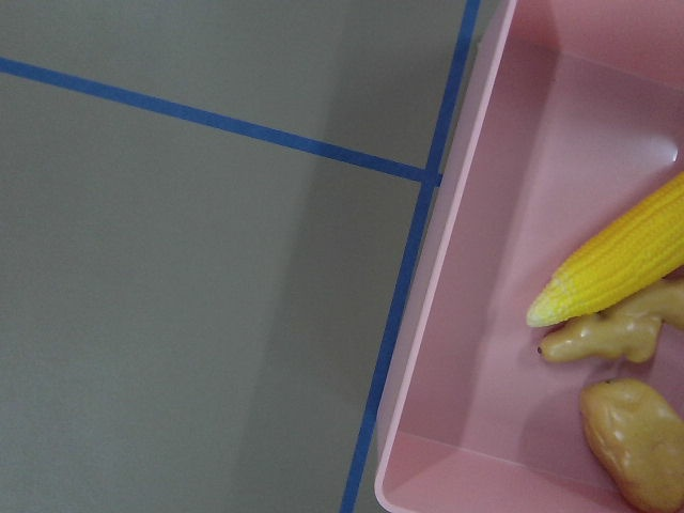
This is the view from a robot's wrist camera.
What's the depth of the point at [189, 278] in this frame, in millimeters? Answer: 366 millimeters
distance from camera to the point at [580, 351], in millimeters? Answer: 350 millimeters
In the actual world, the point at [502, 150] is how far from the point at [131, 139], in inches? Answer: 10.6 inches
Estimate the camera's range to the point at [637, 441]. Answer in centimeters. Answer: 33.6 centimeters
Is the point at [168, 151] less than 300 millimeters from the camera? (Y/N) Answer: N
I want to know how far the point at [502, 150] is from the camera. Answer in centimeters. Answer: 36.4 centimeters
